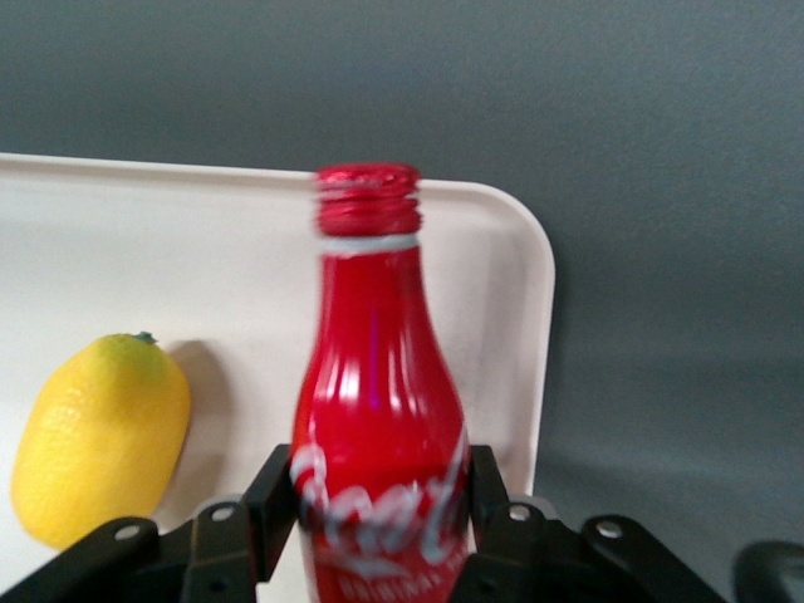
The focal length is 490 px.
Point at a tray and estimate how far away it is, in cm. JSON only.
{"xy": [535, 327], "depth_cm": 18.9}
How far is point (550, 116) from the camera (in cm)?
19.5
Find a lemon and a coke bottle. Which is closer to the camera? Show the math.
Lemon: pixel (102, 435), depth ≈ 16.2 cm
Coke bottle: pixel (376, 415), depth ≈ 11.6 cm
Comparison: 11.6 < 16.2
Answer: coke bottle
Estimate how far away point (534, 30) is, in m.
0.197
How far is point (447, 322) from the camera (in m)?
0.198
